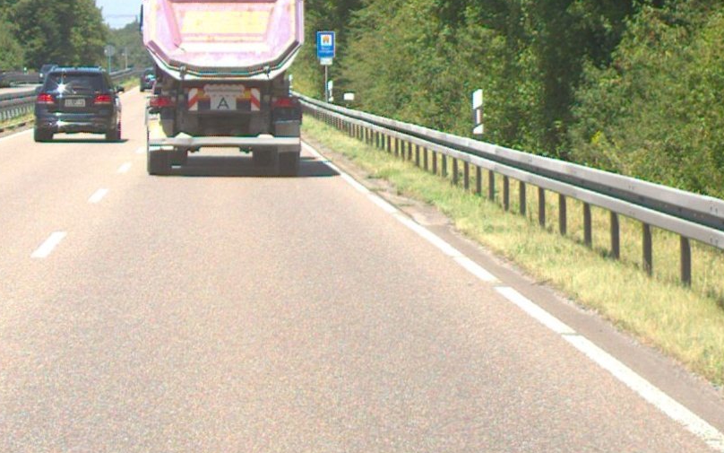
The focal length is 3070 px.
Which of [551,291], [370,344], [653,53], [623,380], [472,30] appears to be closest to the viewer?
[623,380]

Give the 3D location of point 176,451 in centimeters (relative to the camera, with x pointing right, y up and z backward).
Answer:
(-78, -93, -1285)

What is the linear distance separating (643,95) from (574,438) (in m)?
33.7

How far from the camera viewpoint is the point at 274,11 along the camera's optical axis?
46834 mm

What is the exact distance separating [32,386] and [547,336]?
13.8 feet

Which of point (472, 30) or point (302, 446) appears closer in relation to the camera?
point (302, 446)

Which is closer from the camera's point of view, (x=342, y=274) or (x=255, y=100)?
(x=342, y=274)

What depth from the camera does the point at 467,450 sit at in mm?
12994

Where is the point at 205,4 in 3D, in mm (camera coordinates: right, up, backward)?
(-2381, 3354, -46797)

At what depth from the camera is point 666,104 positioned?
141 ft

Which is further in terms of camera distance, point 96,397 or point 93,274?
point 93,274

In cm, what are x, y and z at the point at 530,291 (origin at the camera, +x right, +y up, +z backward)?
(121, -47, -2225)

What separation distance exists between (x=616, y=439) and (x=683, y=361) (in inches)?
148

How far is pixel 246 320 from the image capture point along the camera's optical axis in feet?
64.2

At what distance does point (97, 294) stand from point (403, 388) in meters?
6.66

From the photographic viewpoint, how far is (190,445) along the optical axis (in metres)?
13.1

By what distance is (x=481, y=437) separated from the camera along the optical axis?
13.5 meters

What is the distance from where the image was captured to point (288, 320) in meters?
19.6

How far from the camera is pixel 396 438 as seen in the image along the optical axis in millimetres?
13411

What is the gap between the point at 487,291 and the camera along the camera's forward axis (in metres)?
22.2

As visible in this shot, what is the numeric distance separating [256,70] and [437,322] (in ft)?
89.4

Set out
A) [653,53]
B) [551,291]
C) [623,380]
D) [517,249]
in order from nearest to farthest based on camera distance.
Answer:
[623,380] → [551,291] → [517,249] → [653,53]

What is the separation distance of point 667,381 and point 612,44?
34.1m
